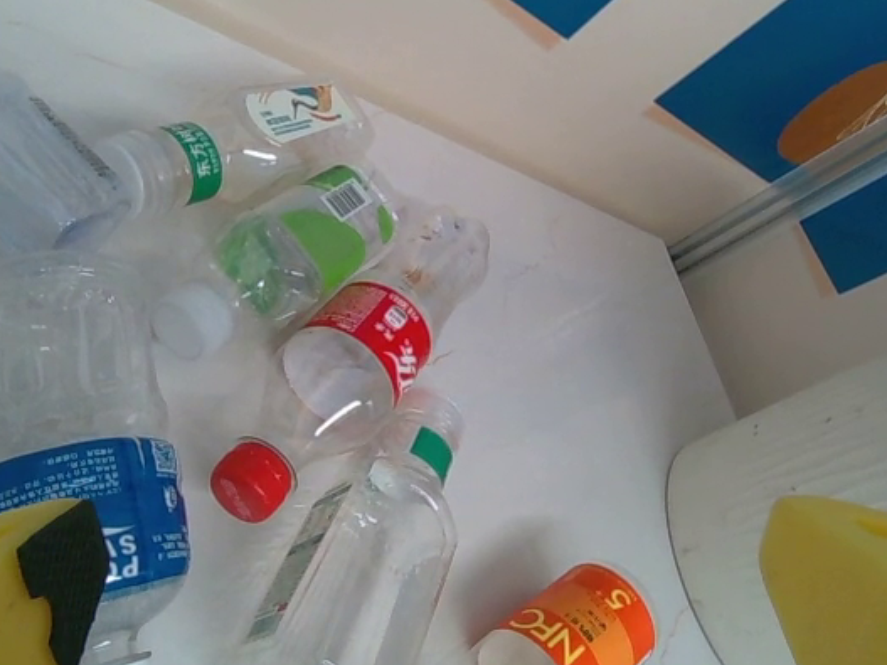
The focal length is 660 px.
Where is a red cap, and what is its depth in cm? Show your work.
Location: (253, 480)
Endpoints: (224, 509), (280, 453)
Span in the image = √((280 - 224)² + (509 - 453)²) = 79 px
True span ≈ 3.2 cm
Depth = focal length · true span / span in the image = 660 · 3.2 / 79 = 26.7 cm
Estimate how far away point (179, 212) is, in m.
0.334
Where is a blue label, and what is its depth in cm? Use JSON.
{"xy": [128, 475], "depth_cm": 21.1}
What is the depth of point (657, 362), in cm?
63.1
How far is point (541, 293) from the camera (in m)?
0.554
